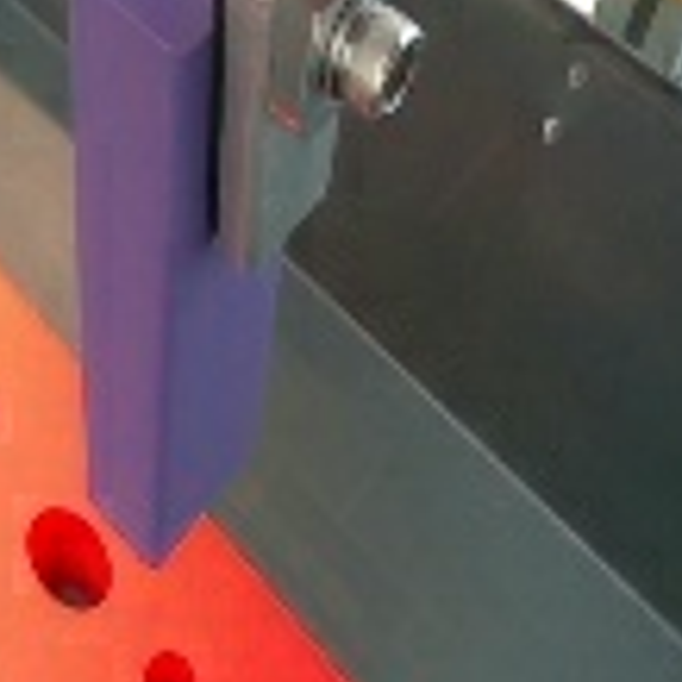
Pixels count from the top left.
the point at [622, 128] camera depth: 39 cm
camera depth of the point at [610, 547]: 46 cm
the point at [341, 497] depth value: 45 cm
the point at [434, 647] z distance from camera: 42 cm
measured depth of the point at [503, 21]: 40 cm
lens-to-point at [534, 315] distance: 44 cm
